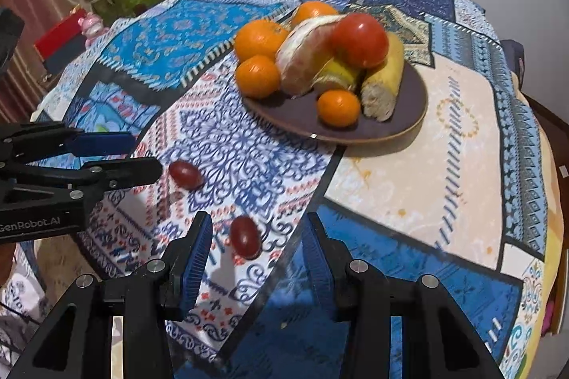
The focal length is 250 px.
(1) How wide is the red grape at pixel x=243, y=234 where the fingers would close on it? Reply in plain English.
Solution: Around 0.7 inches, I'd say.
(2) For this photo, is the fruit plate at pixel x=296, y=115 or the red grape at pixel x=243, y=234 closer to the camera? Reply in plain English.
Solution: It looks like the red grape is nearer.
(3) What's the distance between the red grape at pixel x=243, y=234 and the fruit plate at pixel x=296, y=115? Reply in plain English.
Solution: Somewhere around 4.4 inches.
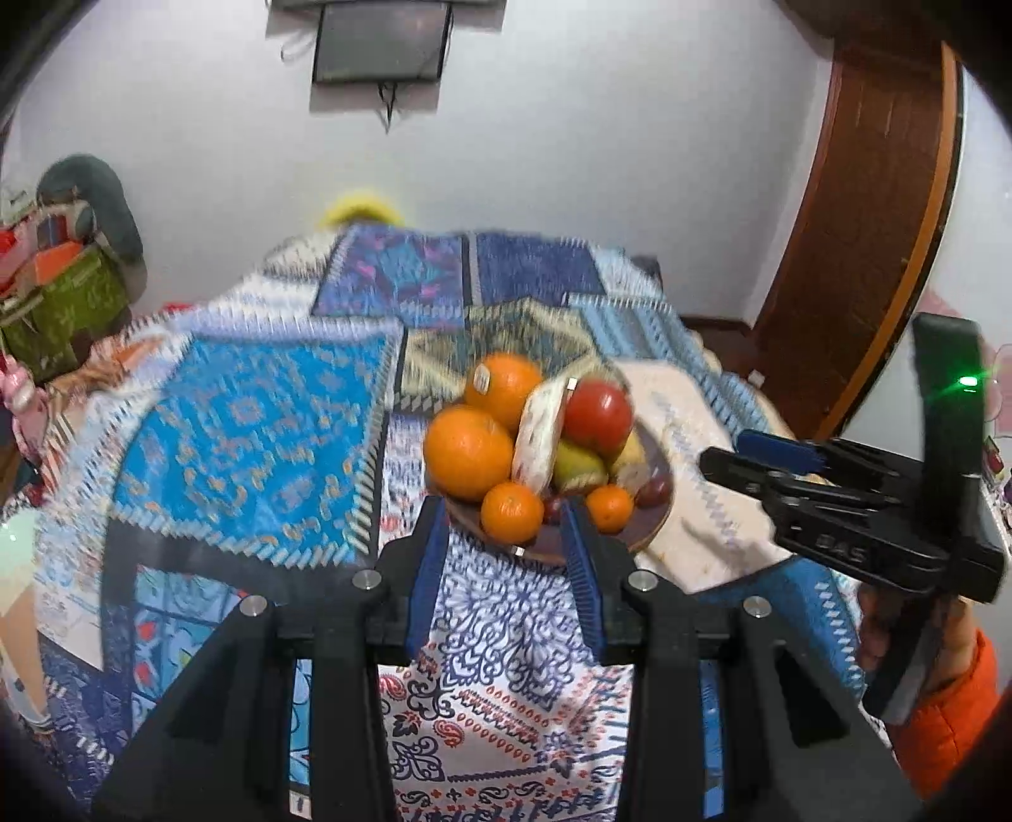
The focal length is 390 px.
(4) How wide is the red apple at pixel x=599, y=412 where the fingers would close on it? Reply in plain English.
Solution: Around 1.9 inches, I'd say.
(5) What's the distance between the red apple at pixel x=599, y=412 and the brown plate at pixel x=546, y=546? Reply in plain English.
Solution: Somewhere around 3.7 inches.
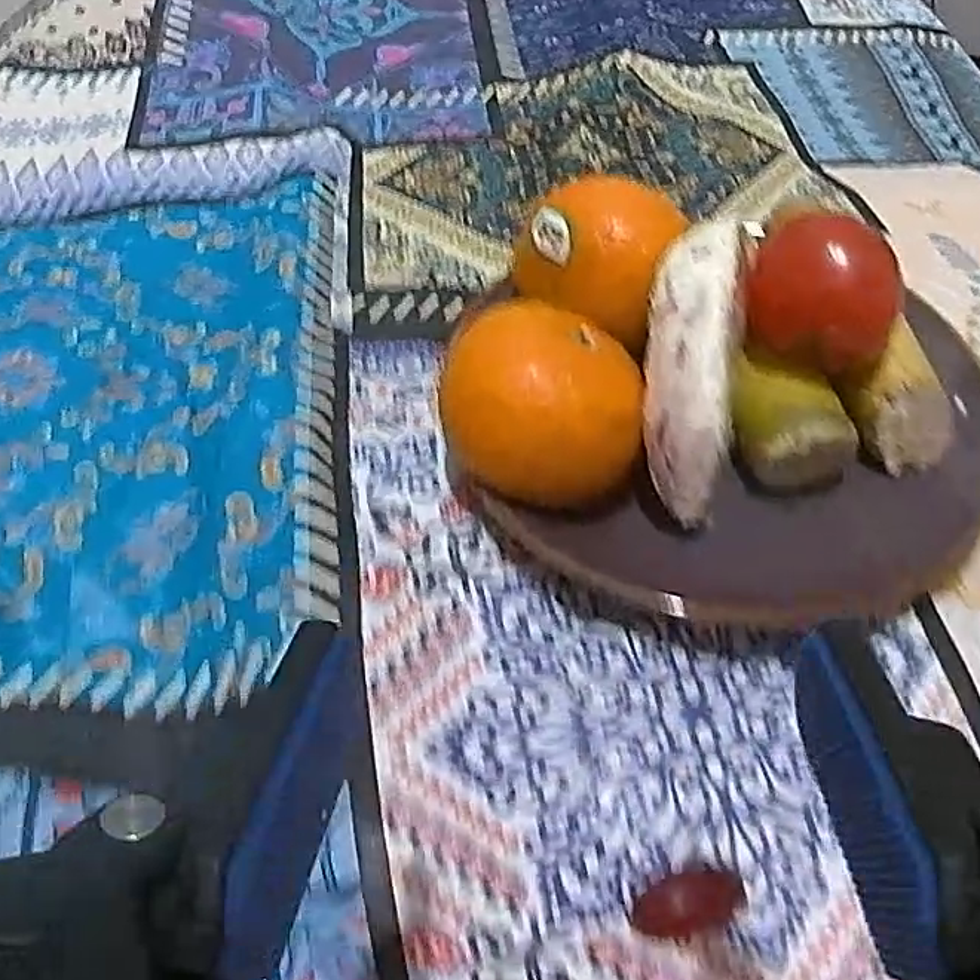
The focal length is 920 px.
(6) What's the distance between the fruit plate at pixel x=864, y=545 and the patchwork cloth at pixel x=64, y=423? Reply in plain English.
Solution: Somewhere around 10.7 inches.
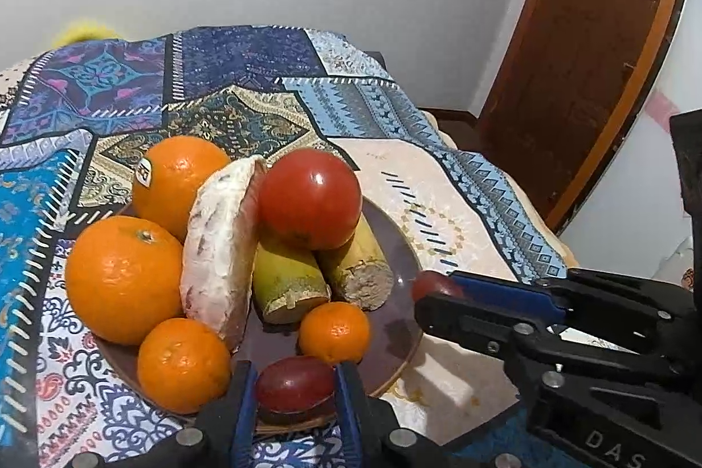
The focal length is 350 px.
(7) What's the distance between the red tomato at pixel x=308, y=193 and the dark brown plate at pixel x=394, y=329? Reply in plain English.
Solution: Somewhere around 3.4 inches.
